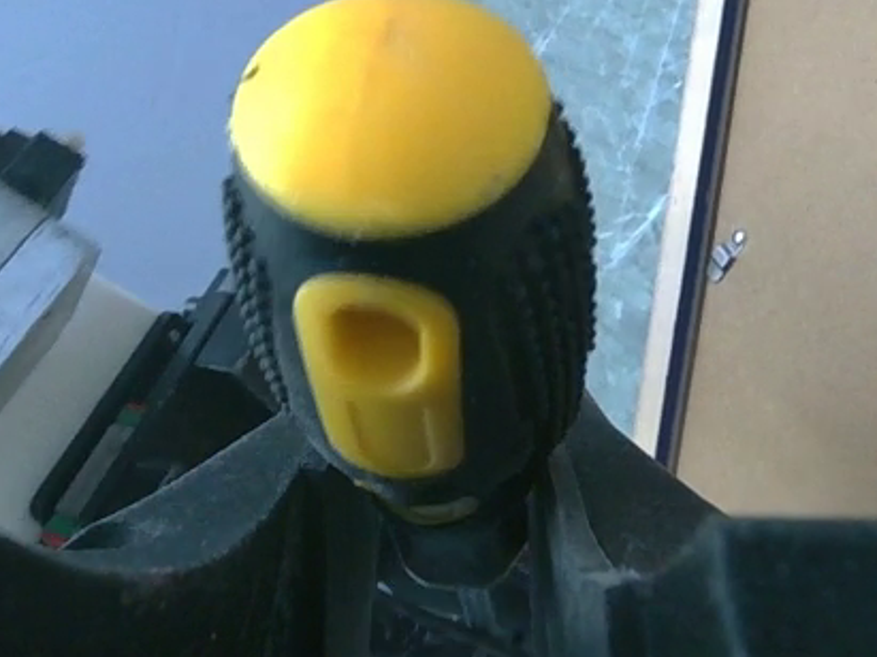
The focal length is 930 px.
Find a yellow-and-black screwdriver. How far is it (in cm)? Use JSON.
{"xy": [412, 235], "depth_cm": 6.4}
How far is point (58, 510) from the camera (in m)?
0.177
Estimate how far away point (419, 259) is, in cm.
6.5
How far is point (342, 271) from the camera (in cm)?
6.6
